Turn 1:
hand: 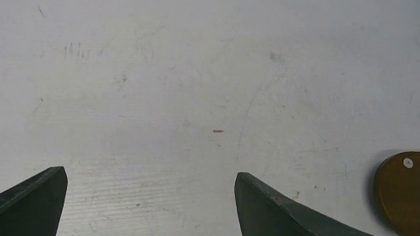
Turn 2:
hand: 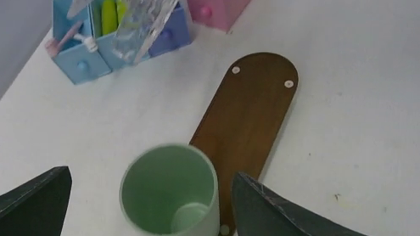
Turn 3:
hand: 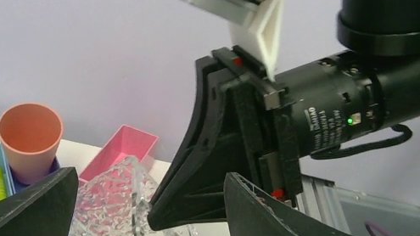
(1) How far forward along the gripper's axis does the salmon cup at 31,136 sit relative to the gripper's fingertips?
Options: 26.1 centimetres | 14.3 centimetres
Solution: 26.1 centimetres
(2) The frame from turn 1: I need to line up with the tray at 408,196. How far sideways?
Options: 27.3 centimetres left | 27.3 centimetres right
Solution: 27.3 centimetres right
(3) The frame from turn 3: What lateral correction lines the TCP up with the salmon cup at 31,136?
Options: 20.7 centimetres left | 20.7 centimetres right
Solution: 20.7 centimetres left
